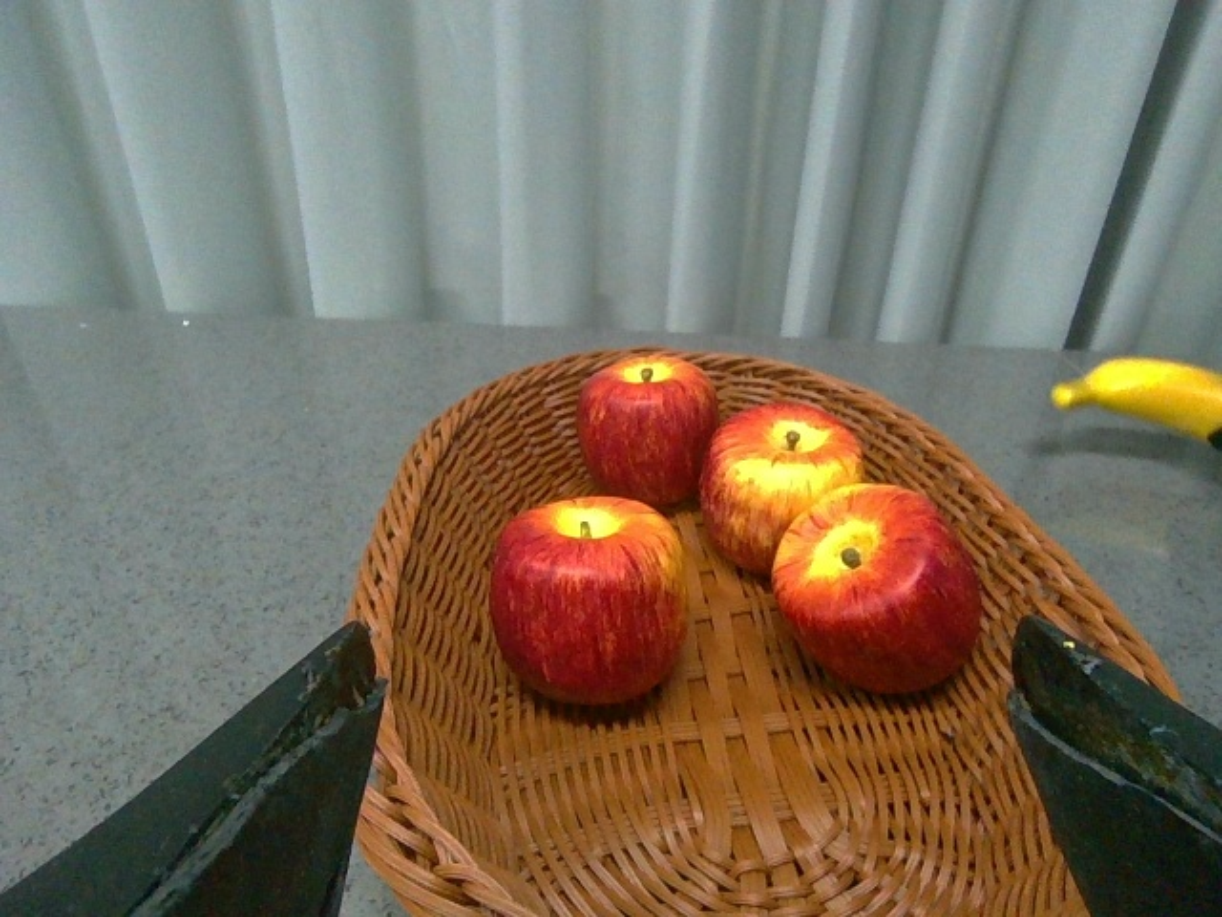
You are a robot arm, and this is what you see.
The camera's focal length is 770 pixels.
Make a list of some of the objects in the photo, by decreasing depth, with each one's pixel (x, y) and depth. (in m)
1. yellow banana: [1182, 398]; 0.421 m
2. red apple: [646, 425]; 0.341 m
3. red apple: [768, 463]; 0.309 m
4. brown wicker basket: [751, 780]; 0.247 m
5. red apple: [871, 581]; 0.246 m
6. red apple: [587, 606]; 0.233 m

